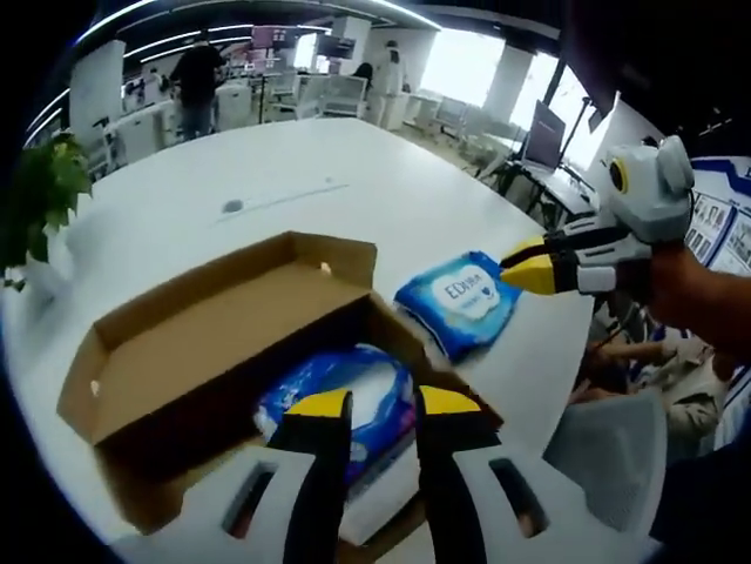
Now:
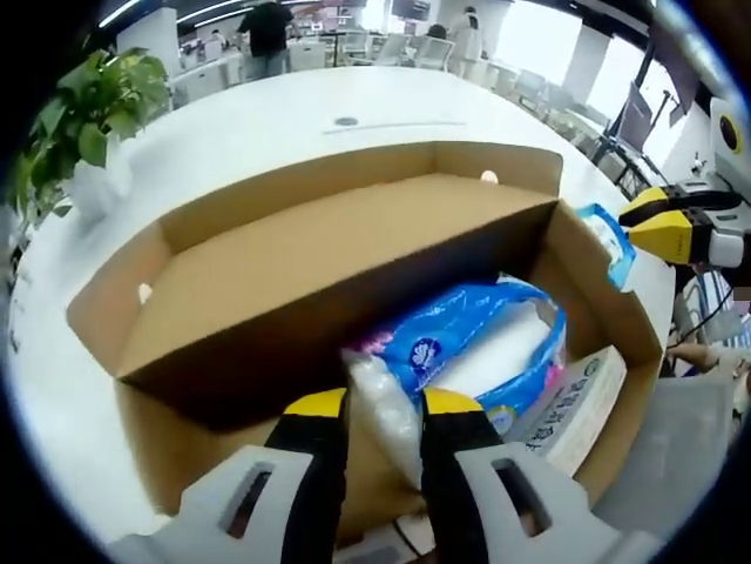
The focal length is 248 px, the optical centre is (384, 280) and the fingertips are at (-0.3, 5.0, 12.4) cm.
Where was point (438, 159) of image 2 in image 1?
[295, 248]
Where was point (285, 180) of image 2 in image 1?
[175, 289]
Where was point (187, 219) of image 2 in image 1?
[113, 325]
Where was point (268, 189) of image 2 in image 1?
[165, 297]
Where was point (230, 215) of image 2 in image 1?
[142, 320]
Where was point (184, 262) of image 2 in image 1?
[118, 358]
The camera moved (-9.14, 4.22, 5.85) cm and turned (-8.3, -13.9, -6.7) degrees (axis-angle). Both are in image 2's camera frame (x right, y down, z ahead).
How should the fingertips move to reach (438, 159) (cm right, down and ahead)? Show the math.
In image 1: (295, 248)
Lens distortion: too large to triangulate
Depth: about 25.3 cm
Right of the camera: about 6.0 cm
Down from the camera: about -13.7 cm
Offset = (right, down, depth) - fingertips = (6.0, -13.7, 25.3) - (-0.3, 5.0, 12.4) = (6.3, -18.7, 12.9) cm
Is that point where the fingertips would close? no
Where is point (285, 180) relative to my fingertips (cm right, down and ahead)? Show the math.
In image 1: (175, 289)
Lens distortion: too large to triangulate
Depth: about 19.4 cm
Right of the camera: about -8.8 cm
Down from the camera: about -8.8 cm
Offset = (right, down, depth) - fingertips = (-8.8, -8.8, 19.4) - (-0.3, 5.0, 12.4) = (-8.5, -13.8, 7.0) cm
Is that point where the fingertips would close? no
